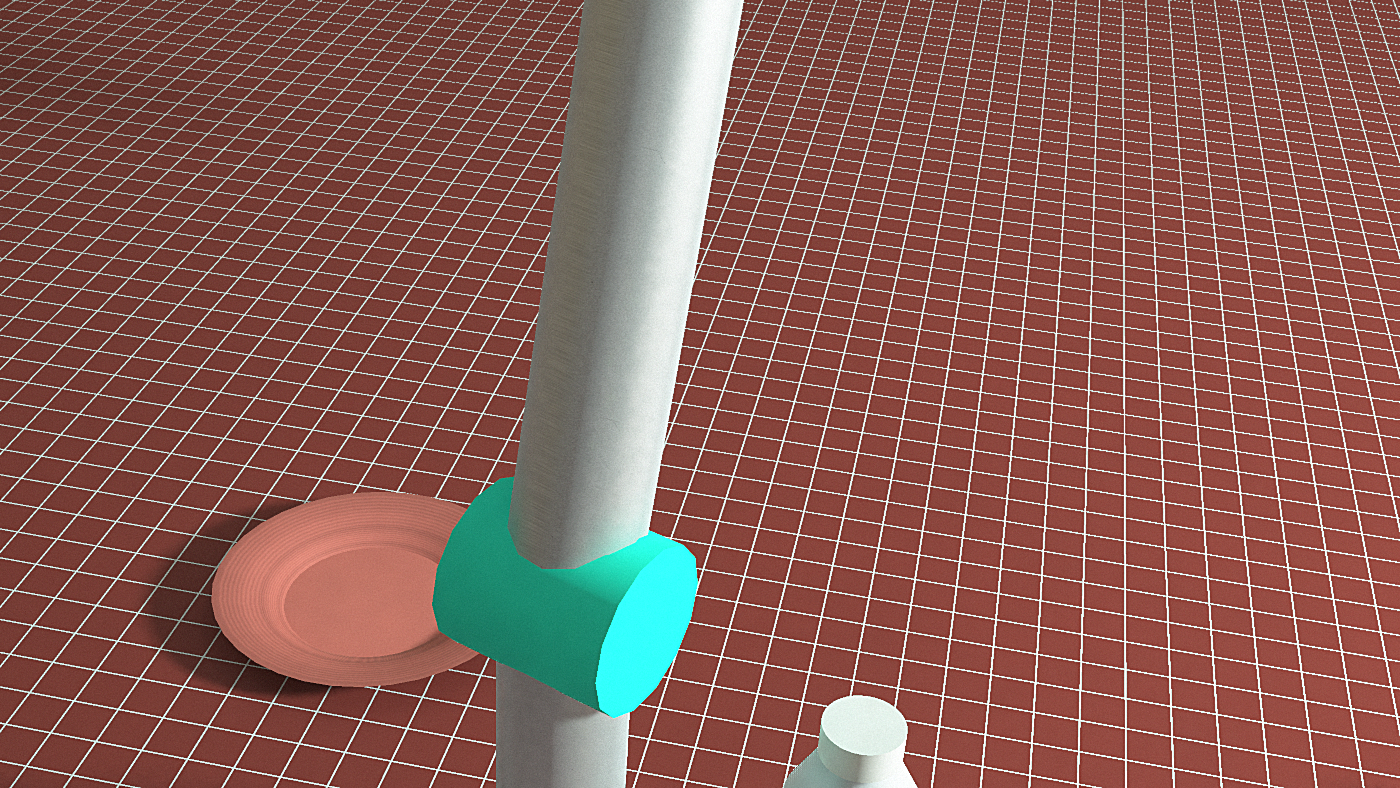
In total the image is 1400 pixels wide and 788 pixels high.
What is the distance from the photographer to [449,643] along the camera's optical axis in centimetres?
81.9

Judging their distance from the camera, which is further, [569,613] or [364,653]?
[364,653]

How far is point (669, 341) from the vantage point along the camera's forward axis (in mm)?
548

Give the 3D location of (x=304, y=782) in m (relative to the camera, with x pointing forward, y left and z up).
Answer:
(0.756, 0.165, -0.162)

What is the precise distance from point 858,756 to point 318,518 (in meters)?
0.368

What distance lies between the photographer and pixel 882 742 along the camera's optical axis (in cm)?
62.3

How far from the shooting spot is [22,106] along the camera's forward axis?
51.00 inches

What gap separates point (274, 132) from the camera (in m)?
1.285

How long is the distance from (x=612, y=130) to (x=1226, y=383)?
0.656 m

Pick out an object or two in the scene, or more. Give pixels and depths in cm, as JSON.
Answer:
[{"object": "plate", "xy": [342, 590], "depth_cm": 85.7}]

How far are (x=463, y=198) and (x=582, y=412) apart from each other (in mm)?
693

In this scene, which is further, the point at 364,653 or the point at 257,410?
the point at 257,410

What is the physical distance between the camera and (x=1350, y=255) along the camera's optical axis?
1227 millimetres

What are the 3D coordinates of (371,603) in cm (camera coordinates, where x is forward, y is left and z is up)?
(85.0, 15.4, -9.8)

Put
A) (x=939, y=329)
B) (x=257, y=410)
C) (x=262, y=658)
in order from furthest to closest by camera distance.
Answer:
(x=939, y=329) > (x=257, y=410) > (x=262, y=658)

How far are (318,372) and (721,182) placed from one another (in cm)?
35.8

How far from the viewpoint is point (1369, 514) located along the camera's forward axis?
96.9 centimetres

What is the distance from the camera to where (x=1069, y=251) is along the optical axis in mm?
1206
